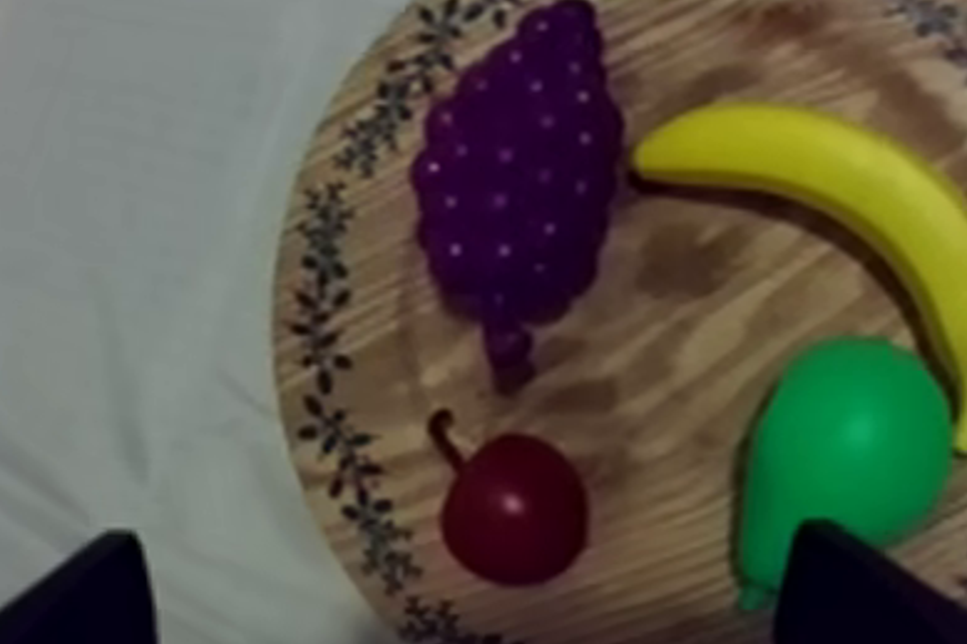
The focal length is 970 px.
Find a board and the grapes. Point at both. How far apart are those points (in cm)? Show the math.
Board: at (707, 317), depth ≈ 33.6 cm
Grapes: at (523, 152), depth ≈ 30.8 cm
Difference across the image ≈ 8.6 cm
Depth difference = 33.6 − 30.8 = 2.8 cm
Straight-line distance = √(difference across the image² + depth difference²) = √(8.6² + 2.8²) = 9.0 cm
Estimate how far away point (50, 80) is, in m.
0.45
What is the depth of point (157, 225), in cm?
41.5
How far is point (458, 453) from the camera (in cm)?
34.6
